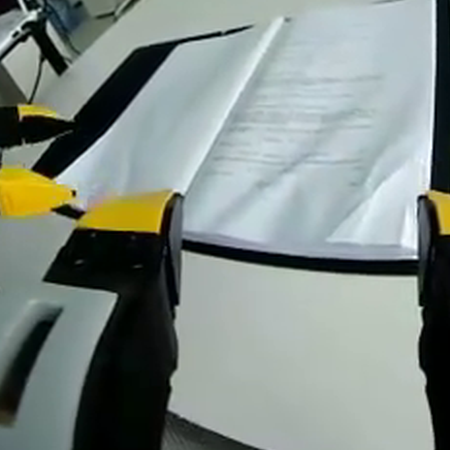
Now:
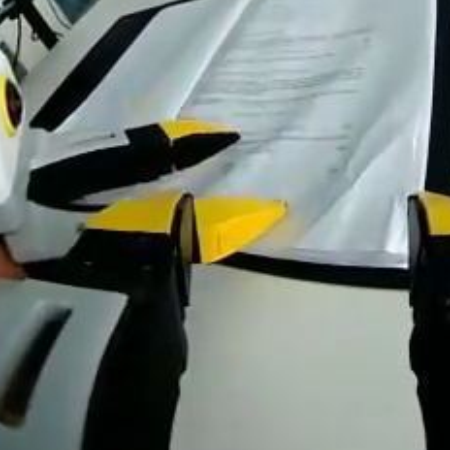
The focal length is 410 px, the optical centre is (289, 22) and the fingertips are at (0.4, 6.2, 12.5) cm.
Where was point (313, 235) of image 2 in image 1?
[336, 233]
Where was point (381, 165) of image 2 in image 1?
[393, 183]
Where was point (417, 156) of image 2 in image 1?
[421, 174]
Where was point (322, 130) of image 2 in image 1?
[342, 156]
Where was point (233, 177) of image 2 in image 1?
[268, 192]
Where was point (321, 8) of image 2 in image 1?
[336, 54]
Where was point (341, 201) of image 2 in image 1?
[361, 208]
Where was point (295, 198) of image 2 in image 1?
[321, 207]
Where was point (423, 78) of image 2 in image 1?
[426, 115]
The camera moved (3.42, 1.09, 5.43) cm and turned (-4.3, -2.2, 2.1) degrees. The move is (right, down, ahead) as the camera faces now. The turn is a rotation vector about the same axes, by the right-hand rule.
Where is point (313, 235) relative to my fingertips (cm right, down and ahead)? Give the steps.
Same point in image 1: (336, 233)
Lens distortion: too large to triangulate
Estimated depth ~ 16.8 cm
Right of the camera ~ 1.1 cm
Down from the camera ~ 9.7 cm
Offset = (right, down, depth) - fingertips = (1.1, 9.7, 16.8) - (0.4, 6.2, 12.5) = (0.7, 3.5, 4.3) cm
Between the fingers? no
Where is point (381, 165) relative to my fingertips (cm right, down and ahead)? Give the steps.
Same point in image 1: (393, 183)
Lens distortion: too large to triangulate
Estimated depth ~ 18.4 cm
Right of the camera ~ 4.4 cm
Down from the camera ~ 6.8 cm
Offset = (right, down, depth) - fingertips = (4.4, 6.8, 18.4) - (0.4, 6.2, 12.5) = (4.0, 0.6, 5.9) cm
Between the fingers? no
